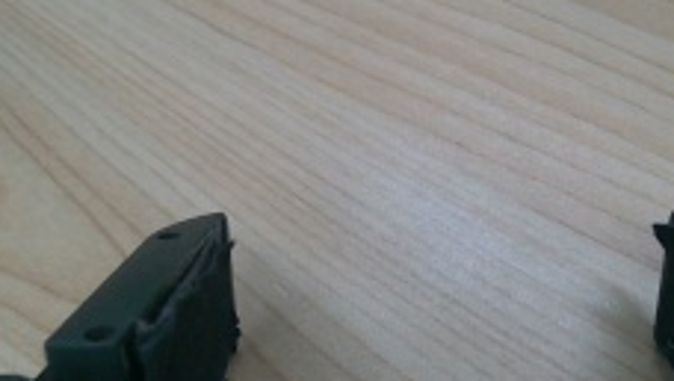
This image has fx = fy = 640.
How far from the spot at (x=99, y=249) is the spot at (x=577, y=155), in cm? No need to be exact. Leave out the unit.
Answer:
9
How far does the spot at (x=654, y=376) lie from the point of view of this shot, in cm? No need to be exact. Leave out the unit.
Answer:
10
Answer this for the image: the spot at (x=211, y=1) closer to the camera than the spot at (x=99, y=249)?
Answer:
Nope.
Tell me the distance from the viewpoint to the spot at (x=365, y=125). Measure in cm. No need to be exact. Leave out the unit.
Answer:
13
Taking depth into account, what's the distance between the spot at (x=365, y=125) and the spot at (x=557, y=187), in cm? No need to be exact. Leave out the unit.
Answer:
4
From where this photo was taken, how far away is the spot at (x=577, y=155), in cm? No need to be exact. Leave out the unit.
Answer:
12
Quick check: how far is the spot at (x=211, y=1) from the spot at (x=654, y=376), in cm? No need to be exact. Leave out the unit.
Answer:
12
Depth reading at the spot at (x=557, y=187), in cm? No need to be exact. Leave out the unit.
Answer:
12
